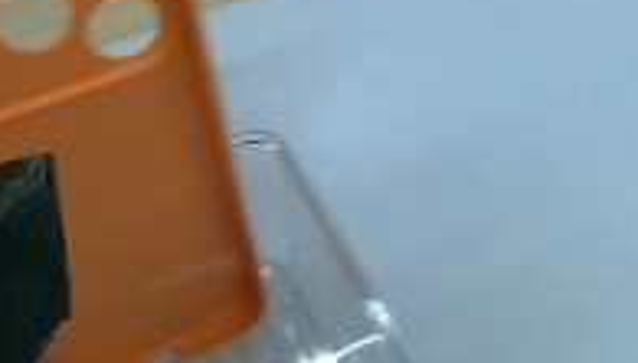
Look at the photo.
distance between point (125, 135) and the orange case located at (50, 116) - 1.9 centimeters
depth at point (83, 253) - 20.1 centimeters
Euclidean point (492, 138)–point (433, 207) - 4.3 centimeters
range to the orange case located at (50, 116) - 16.8 centimeters
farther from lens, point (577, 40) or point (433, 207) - point (577, 40)
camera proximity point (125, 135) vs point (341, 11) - point (125, 135)
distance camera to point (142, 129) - 18.0 centimeters
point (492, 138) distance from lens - 29.4 centimeters
